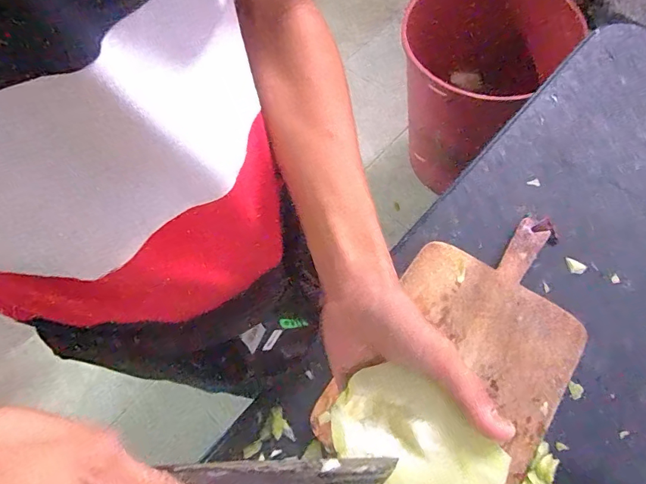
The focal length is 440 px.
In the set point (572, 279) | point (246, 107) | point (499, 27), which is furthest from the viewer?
point (499, 27)

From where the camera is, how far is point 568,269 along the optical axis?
572 millimetres

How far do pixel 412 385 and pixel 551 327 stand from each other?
1.100 ft

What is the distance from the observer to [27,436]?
197mm

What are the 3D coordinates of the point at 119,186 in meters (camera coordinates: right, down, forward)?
(-0.114, -0.032, 0.266)

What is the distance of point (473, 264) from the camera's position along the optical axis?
567 mm

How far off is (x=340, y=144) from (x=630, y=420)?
483mm

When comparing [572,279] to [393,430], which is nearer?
[393,430]

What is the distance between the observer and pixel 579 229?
1.925 feet

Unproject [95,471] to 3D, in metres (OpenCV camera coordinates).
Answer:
(-0.092, 0.094, 0.195)

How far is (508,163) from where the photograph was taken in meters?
0.646

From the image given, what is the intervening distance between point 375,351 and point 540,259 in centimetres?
39.7

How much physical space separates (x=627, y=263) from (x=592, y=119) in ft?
0.799

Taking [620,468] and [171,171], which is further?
[620,468]

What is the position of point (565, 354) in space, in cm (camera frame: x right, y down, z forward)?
(29.3, 13.6, 50.3)

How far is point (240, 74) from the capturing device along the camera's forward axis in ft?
1.063

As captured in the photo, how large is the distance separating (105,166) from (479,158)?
0.540 meters

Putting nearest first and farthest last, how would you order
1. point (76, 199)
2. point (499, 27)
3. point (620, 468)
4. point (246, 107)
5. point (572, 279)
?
point (76, 199) → point (246, 107) → point (620, 468) → point (572, 279) → point (499, 27)

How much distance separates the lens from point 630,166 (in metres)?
0.618

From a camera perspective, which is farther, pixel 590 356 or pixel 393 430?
pixel 590 356

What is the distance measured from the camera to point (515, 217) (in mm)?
605

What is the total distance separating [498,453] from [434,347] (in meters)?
0.068

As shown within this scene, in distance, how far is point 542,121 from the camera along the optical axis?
677 millimetres
